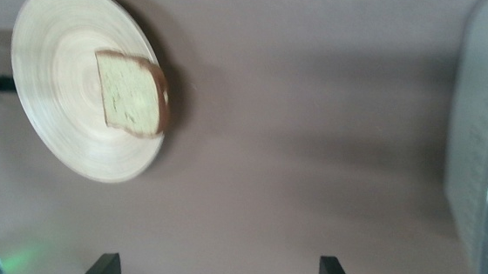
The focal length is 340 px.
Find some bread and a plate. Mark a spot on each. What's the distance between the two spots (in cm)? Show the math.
Bread: at (133, 83), depth ≈ 45.8 cm
Plate: at (67, 20), depth ≈ 50.5 cm
Offset in the image plane ≈ 15.6 cm
Depth offset = 50.5 - 45.8 = 4.7 cm
Total distance = √(offset in the image plane² + depth offset²) = √(15.6² + 4.7²) = 16.3 cm
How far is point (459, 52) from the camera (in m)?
0.346
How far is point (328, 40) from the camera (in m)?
0.393
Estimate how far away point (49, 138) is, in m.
0.596
